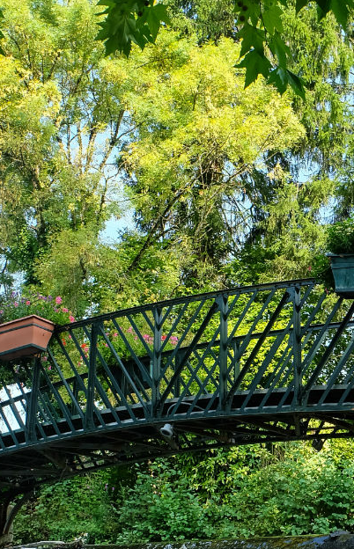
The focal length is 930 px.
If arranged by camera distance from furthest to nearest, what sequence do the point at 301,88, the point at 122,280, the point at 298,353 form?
the point at 122,280
the point at 298,353
the point at 301,88

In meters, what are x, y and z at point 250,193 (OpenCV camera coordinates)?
(2.03, -2.21, 25.74)

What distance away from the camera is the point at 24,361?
1424 cm

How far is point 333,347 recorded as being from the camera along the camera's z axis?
1043cm

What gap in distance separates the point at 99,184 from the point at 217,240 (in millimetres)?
4170

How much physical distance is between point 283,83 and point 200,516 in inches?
481

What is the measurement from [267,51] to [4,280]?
9.89 metres

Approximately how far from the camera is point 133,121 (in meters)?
23.6

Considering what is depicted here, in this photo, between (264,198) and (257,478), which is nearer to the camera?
(257,478)

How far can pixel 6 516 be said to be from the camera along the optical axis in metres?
17.5

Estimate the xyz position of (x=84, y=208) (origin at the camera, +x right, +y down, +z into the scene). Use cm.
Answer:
(-226, -157, 2310)

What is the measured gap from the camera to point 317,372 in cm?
1031

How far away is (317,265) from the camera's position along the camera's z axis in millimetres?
10573

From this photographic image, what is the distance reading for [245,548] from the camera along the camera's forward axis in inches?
492

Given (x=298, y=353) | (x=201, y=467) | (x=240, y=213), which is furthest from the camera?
(x=240, y=213)

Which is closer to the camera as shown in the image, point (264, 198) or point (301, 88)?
point (301, 88)

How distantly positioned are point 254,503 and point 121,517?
2644mm

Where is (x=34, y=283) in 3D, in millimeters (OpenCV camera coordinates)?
(-3648, 262, 24174)

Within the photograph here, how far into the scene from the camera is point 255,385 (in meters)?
11.0

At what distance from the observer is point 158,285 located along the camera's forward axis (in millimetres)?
22314

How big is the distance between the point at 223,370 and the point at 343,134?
573 inches

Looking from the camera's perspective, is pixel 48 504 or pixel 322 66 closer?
pixel 48 504

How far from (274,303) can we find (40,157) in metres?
6.83
